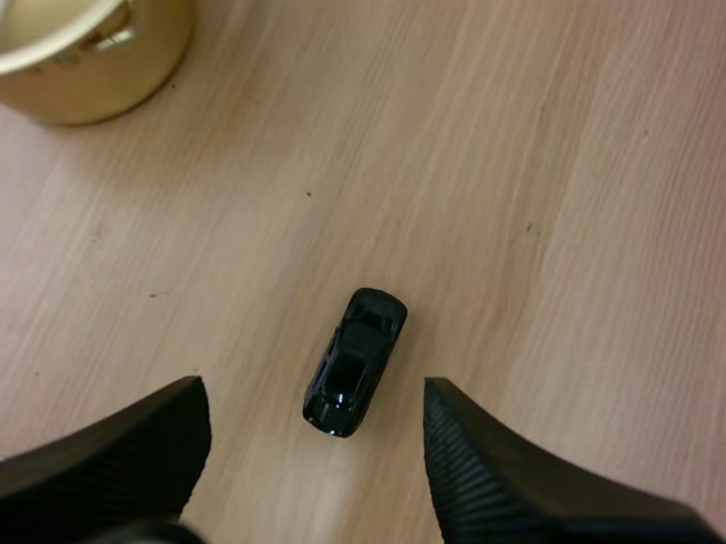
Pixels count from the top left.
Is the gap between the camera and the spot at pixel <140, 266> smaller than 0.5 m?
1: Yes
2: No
1: Yes

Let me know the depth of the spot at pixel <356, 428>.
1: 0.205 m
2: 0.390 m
1: 0.205 m

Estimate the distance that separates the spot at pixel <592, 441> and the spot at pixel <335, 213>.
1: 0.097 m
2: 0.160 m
2: 0.160 m

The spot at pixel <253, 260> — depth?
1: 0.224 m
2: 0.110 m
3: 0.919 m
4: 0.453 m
1: 0.224 m

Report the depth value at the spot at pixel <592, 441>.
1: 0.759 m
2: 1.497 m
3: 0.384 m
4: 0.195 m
4: 0.195 m

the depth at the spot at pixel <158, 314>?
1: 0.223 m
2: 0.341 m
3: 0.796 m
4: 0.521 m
1: 0.223 m

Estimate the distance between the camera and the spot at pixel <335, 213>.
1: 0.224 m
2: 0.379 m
1: 0.224 m

